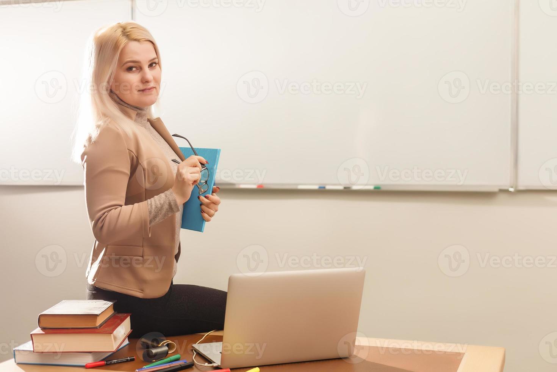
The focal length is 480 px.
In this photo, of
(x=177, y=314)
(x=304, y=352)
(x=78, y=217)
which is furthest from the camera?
(x=78, y=217)

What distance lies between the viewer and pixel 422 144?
2.25 meters

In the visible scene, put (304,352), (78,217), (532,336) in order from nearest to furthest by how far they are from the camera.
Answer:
(304,352), (532,336), (78,217)

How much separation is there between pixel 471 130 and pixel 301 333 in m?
1.52

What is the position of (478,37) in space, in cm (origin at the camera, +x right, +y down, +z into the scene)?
(92, -68, 218)

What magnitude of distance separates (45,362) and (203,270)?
138cm

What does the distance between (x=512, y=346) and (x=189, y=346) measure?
1.67 metres

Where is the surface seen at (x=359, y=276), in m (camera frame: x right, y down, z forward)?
(0.19, 0.21, 1.10)

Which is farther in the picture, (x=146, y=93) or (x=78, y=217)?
(x=78, y=217)

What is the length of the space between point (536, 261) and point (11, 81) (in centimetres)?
285

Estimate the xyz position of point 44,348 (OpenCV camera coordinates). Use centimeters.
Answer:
(-54, 37, 110)

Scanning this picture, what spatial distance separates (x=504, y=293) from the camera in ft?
7.27

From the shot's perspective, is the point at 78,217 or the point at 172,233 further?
the point at 78,217

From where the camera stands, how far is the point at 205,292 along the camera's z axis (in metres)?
1.42

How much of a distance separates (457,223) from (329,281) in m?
1.38

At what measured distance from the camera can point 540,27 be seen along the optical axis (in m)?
2.14

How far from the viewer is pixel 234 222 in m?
2.44

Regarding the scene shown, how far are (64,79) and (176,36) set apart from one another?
685 mm

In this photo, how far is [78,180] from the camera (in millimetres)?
2568

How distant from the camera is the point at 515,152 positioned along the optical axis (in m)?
2.17

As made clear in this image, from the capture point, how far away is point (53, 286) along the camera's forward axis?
2.62 m

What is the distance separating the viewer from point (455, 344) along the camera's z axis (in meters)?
1.25

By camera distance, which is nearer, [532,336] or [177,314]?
[177,314]
